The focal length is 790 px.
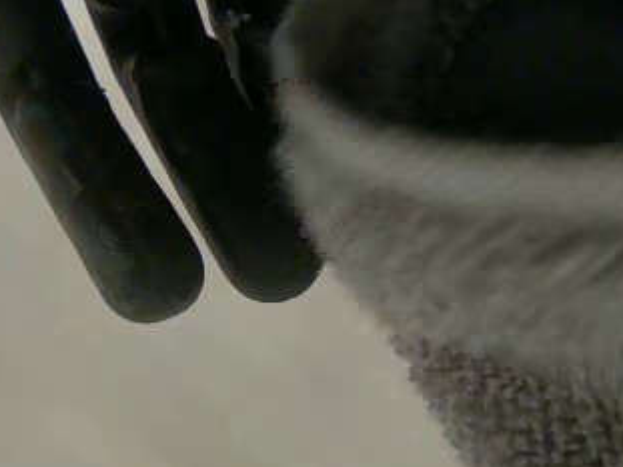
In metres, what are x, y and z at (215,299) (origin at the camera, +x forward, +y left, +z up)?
(0.563, 0.068, -0.048)

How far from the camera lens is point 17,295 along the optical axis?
0.567 m

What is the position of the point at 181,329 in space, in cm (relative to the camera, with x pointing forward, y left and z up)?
(56.0, 9.2, -6.9)

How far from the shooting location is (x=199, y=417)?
1.797 ft

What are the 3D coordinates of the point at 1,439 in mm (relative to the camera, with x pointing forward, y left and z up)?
(548, 216, -144)

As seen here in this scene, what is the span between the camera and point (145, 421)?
21.58 inches

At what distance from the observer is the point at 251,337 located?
557 millimetres

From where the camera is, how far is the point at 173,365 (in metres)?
0.555

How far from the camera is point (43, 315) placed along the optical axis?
0.564m

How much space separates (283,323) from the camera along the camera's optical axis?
0.559m

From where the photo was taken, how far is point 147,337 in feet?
1.834

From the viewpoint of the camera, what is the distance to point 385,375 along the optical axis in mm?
551
